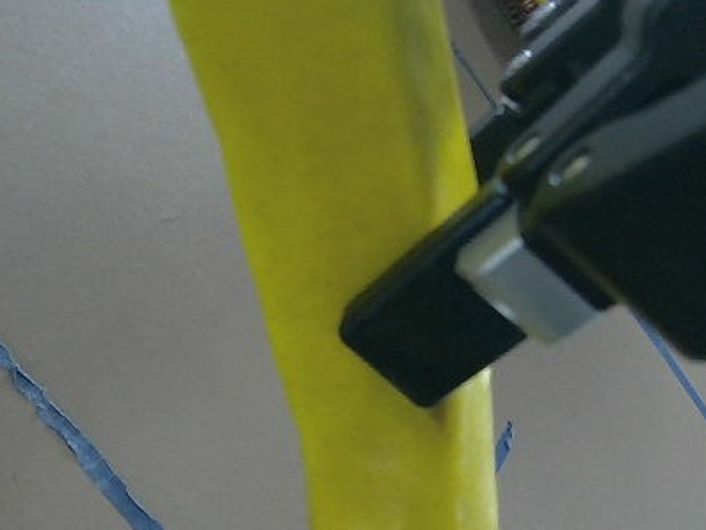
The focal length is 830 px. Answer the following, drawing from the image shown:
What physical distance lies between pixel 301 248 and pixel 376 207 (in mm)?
14

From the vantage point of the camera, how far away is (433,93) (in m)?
0.129

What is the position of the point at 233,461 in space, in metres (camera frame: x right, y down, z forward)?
(-0.055, 0.091, 0.383)

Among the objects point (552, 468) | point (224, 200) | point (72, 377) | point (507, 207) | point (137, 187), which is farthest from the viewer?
point (552, 468)

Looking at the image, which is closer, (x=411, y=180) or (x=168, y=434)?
(x=411, y=180)

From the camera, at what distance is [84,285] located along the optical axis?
357 millimetres

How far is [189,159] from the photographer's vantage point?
0.416 meters

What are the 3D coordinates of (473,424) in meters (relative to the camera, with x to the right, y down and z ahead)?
(0.021, 0.028, 0.151)

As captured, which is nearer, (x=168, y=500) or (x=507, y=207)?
(x=507, y=207)

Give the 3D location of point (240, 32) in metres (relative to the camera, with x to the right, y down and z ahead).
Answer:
(-0.016, -0.034, 0.120)

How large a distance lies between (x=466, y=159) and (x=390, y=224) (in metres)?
0.019

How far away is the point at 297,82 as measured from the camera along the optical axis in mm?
123

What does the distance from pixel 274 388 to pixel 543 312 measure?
0.312 meters

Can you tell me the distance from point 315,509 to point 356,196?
0.202 ft

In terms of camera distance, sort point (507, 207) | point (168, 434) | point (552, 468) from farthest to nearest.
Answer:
point (552, 468)
point (168, 434)
point (507, 207)

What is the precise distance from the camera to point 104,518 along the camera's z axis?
1.095ft

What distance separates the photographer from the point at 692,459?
25.25 inches

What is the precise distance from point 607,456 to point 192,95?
1.190ft

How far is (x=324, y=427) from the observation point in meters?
0.147

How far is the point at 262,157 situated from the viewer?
129 millimetres

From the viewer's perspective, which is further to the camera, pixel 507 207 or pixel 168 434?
pixel 168 434

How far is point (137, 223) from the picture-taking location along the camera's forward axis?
0.385 meters
